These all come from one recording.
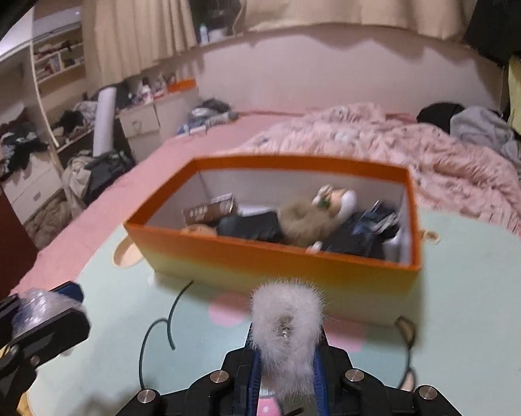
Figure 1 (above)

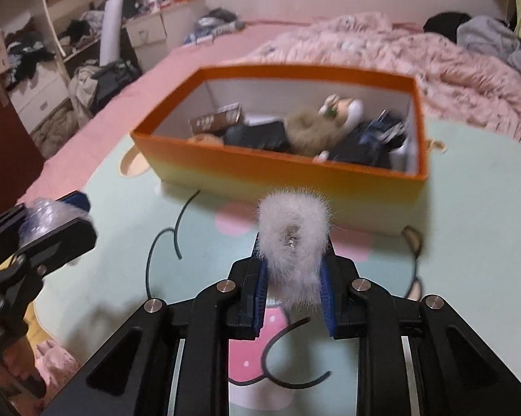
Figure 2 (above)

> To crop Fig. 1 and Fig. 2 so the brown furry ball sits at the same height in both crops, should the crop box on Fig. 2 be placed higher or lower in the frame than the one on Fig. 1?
higher
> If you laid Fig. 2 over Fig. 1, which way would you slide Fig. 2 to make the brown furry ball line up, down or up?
down
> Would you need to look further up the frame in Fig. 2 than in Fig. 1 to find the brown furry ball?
yes
